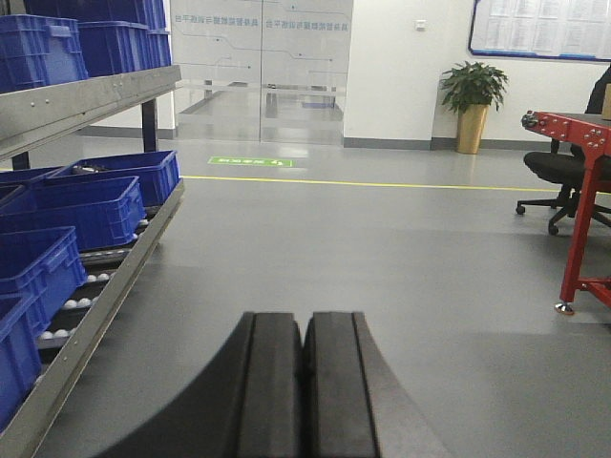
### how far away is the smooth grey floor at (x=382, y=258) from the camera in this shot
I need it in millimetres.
2415 mm or so.

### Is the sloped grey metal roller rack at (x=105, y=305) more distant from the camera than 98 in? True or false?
false

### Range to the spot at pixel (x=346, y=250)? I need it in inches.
I'd say 98.0 in.

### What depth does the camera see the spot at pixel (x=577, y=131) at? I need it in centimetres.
Roughly 197.2 cm.

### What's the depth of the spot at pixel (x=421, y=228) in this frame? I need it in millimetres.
2852 mm from the camera.

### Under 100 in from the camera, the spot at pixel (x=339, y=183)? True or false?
false

